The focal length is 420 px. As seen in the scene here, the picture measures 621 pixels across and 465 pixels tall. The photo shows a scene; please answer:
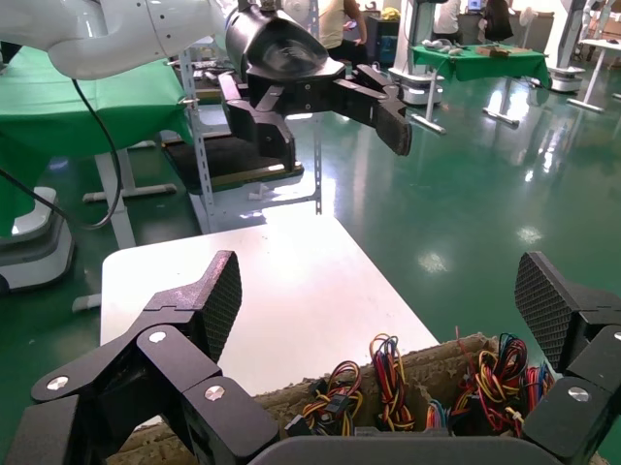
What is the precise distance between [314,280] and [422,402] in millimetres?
472

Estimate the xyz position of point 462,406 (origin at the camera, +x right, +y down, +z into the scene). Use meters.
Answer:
(0.148, 0.170, 0.398)

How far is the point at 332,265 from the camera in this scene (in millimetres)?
867

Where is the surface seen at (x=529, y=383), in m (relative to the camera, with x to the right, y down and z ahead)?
(0.181, 0.125, 0.332)

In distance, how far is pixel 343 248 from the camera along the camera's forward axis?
0.917 metres

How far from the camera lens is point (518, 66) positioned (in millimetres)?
2774

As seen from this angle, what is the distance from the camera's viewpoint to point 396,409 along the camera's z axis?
36.8 cm

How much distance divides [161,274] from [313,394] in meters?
0.613

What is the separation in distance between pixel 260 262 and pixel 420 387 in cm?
55.8

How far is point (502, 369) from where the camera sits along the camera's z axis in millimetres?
363

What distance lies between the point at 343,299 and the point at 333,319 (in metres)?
0.054

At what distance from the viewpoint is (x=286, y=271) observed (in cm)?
86.0

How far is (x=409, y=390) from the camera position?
0.388 metres

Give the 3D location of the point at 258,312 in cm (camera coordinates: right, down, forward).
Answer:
(-9.1, 14.3, 76.6)

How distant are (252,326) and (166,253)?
0.333 metres

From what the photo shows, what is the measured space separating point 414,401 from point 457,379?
0.180 feet

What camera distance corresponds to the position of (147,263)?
935 millimetres

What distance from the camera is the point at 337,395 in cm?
34.7
